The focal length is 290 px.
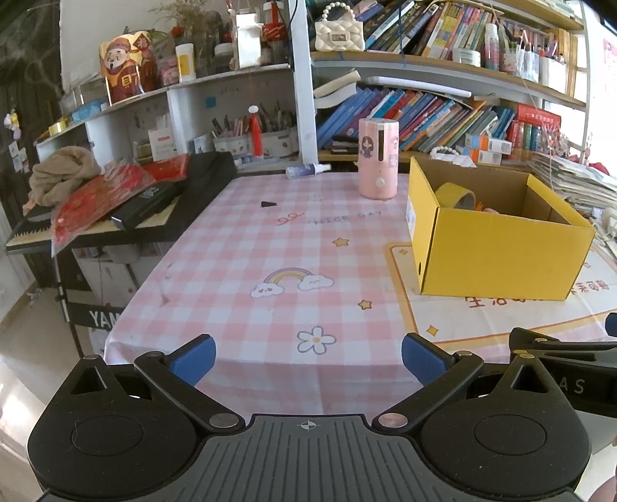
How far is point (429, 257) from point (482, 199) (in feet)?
0.82

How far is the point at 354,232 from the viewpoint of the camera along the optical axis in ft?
1.55

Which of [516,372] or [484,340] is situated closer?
[516,372]

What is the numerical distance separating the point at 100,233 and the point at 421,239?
2.220 feet

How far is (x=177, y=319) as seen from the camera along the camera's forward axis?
1.078ft

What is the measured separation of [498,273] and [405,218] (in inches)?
9.36

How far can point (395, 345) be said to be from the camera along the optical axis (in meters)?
0.28

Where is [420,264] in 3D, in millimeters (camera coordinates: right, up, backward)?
(140, 3, -348)

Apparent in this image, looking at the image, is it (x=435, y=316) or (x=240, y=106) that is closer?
(x=435, y=316)

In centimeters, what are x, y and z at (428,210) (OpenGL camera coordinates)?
(13.8, 6.6, -31.4)

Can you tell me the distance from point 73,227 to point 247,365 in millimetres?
655

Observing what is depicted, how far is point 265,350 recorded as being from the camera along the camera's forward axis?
28.8cm

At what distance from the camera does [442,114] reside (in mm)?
692

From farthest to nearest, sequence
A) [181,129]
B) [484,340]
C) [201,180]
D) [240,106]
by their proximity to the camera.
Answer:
1. [240,106]
2. [181,129]
3. [201,180]
4. [484,340]

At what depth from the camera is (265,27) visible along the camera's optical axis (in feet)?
2.01

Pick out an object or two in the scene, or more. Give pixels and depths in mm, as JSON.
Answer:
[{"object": "yellow box", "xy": [498, 255], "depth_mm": 283}, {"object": "black keyboard", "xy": [127, 209], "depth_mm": 532}, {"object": "tape roll", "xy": [457, 195], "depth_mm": 386}, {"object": "pink checked tablecloth", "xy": [247, 247], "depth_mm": 453}, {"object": "small spray bottle", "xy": [309, 170], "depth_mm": 708}, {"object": "pink cylinder", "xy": [378, 158], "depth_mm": 528}]

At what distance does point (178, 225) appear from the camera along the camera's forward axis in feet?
1.76

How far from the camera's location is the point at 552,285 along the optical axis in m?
0.29
